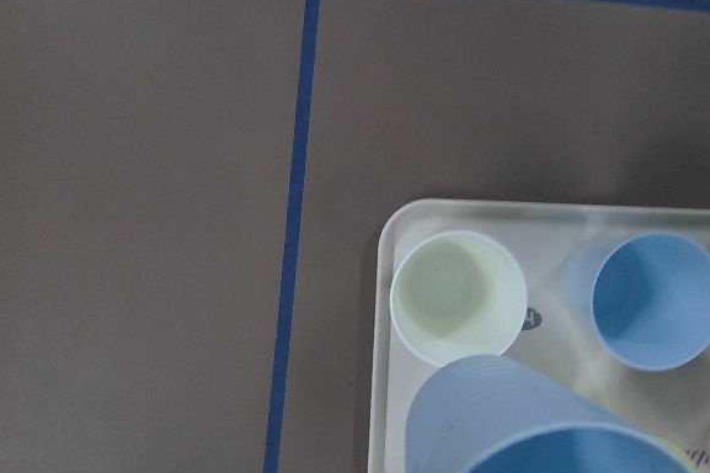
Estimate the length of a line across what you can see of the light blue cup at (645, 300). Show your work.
True size ≈ 8.7 cm
Edge pixels: (632, 237), (661, 370)
Apparent size = sqrt((661 - 632)^2 + (370 - 237)^2) = 136 px
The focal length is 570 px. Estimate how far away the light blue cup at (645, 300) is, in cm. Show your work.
Depth = focal length * true size / apparent size = 570 * 8.7 / 136 = 36.5 cm
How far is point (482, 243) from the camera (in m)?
0.330
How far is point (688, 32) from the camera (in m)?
0.404
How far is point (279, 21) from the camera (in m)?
0.400
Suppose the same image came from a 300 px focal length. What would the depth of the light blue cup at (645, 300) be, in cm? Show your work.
Depth = focal length * true size / apparent size = 300 * 8.7 / 136 = 19.2 cm
